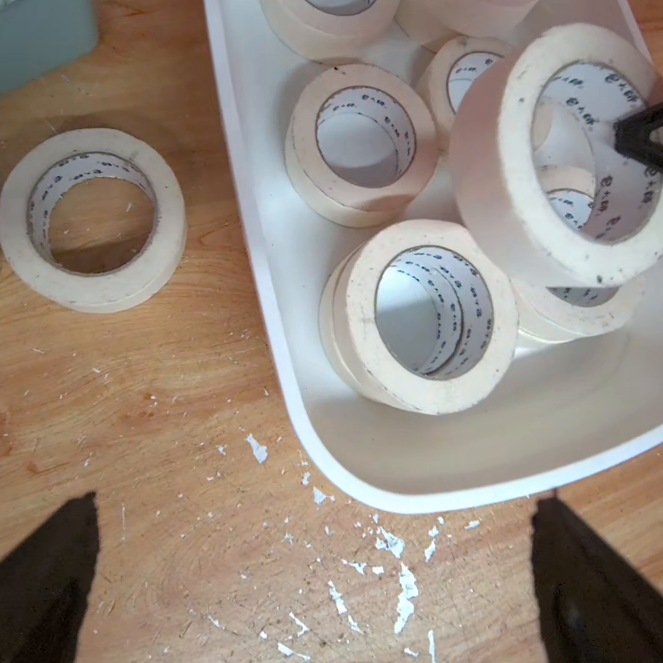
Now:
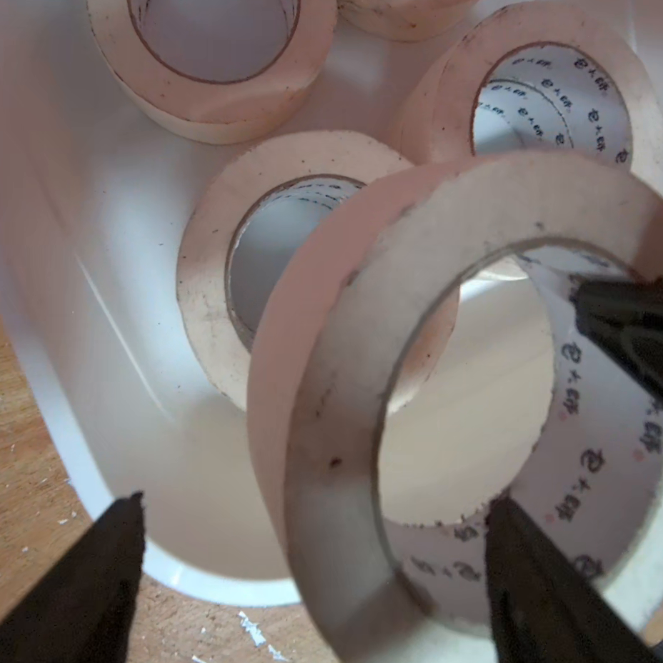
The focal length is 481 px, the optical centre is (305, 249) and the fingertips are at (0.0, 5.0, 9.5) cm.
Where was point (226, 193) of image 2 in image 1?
[378, 247]
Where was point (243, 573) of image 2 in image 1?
[388, 489]
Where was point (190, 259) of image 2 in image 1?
[356, 283]
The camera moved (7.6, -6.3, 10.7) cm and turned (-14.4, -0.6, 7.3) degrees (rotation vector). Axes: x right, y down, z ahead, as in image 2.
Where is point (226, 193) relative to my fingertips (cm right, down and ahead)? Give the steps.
In image 1: (378, 247)
Lens distortion: small
Corrected for the turn = (378, 247) rotated by (14.4, 0.6, -7.3) degrees = (377, 113)
Parallax in x = 377 − 226 = 151 px
Pixels from centre = 377 − 305 = 72 px
Depth = (focal length × move right − pixels from centre × move ahead) / parallax = (481 × 7.6 − 72 × 10.7) / 151 = (3655.6 − 770.4) / 151 = 2885.2 / 151 = 19.1 cm
Right of the camera = (x − centre x) × depth / focal length = (226 − 305) × 19.1 / 481 = -3.1 cm
Down from the camera = (y − centre y) × depth / focal length = (193 − 249) × 19.1 / 481 = -2.2 cm
Offset = (right, down, depth) − fingertips = (-3.1, -2.2, 19.1) − (0.0, 5.0, 9.5) = (-3.1, -7.2, 9.6) cm
Would the fingertips close on that exact spot? no
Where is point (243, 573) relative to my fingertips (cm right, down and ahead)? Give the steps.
In image 1: (388, 489)
Lens distortion: small
Corrected for the turn = (388, 489) rotated by (14.4, 0.6, -7.3) degrees = (406, 342)
Parallax in y = 342 − 573 = -231 px
Pixels from centre = 342 − 249 = 93 px
Depth = (focal length × move down − pixels from centre × move ahead) / parallax = (481 × (-6.3) − 93 × 10.7) / (-231) = (-3030.3 − 995.1) / (-231) = -4025.4 / (-231) = 17.4 cm
Right of the camera ≈ -2.2 cm
Down from the camera ≈ 11.0 cm
Offset = (right, down, depth) − fingertips = (-2.2, 11.0, 17.4) − (0.0, 5.0, 9.5) = (-2.2, 6.0, 7.9) cm
Would the fingertips close on that exact spot? no
